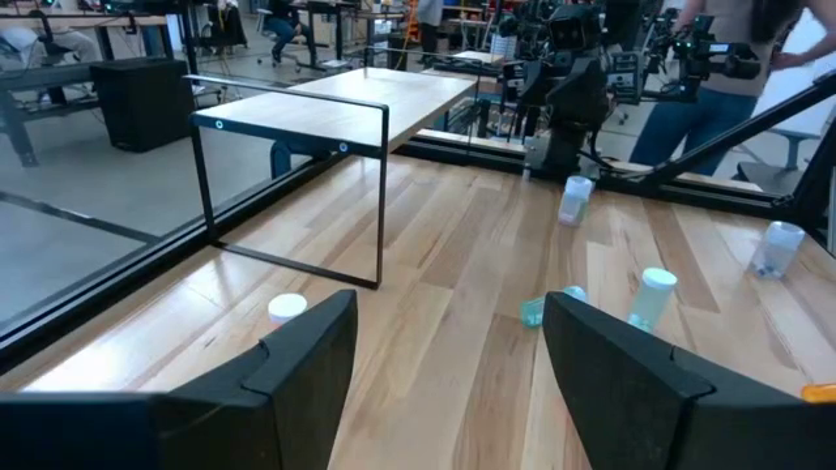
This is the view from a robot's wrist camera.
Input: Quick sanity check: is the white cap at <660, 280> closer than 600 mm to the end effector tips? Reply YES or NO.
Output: YES
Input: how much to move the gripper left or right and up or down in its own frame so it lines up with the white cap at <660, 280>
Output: right by 190 mm, then down by 98 mm
